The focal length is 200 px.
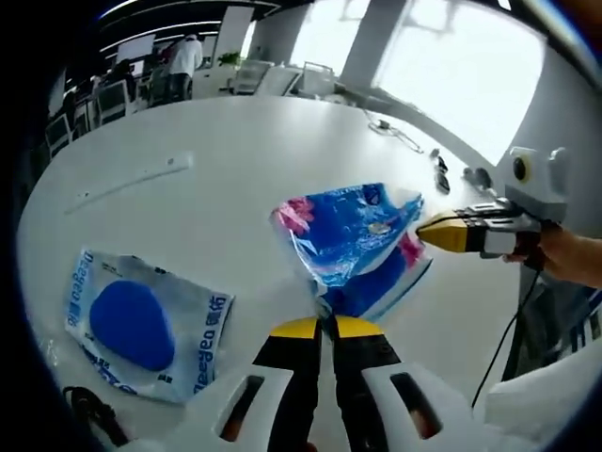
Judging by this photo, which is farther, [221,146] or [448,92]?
[448,92]

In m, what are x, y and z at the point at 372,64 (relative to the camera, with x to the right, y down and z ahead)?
(0.654, -2.076, 1.768)

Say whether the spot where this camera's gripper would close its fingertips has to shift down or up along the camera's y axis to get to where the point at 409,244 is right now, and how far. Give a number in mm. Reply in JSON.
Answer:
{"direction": "up", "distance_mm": 39}

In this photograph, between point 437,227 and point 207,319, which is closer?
point 207,319

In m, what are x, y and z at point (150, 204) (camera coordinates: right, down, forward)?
(-0.234, -0.037, 0.202)

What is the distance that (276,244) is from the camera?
0.22 metres

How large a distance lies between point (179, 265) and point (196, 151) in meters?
0.26

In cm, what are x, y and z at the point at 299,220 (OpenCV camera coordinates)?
(-1.3, -0.7, 13.6)

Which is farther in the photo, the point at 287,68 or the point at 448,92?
the point at 448,92

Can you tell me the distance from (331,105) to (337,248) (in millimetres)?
979

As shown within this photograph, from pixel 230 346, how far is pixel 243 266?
8.3 cm

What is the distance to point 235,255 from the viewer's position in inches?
7.76

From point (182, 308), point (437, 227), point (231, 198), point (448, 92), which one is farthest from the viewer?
point (448, 92)

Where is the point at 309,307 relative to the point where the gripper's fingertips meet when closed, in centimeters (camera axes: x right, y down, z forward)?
(-0.6, 2.2, 5.8)

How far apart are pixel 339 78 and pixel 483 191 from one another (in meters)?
2.48

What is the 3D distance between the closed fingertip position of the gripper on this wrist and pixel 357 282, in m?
0.03

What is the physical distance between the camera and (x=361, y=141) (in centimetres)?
55.7

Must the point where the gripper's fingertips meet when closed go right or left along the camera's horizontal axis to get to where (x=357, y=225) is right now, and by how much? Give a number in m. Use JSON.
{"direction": "right", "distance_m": 0.034}

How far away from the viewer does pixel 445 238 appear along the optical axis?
154 mm

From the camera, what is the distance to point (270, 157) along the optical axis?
0.35 metres

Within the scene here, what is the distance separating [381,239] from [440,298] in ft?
0.55

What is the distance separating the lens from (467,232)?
0.14 meters

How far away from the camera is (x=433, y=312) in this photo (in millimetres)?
212

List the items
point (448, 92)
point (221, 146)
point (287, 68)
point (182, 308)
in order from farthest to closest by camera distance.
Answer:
point (448, 92) → point (287, 68) → point (221, 146) → point (182, 308)

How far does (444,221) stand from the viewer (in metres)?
0.16

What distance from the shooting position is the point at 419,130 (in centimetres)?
128.4

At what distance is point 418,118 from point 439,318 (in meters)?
2.18
